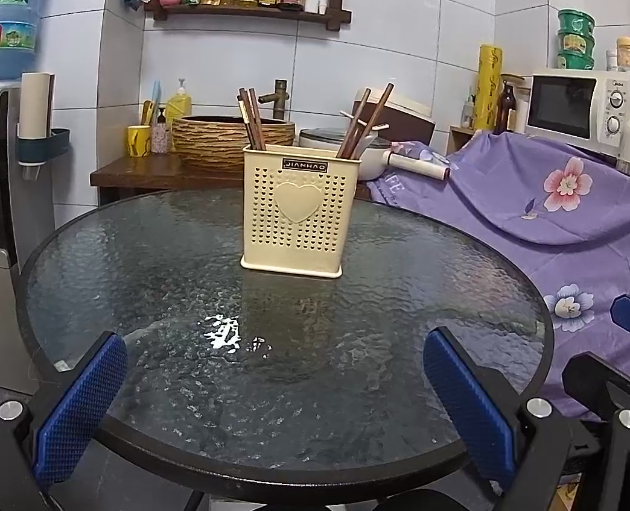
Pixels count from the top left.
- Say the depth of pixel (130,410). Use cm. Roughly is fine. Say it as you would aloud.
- Twenty-four centimetres.
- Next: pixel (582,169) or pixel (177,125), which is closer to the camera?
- Pixel (582,169).
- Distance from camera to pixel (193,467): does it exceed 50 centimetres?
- No.
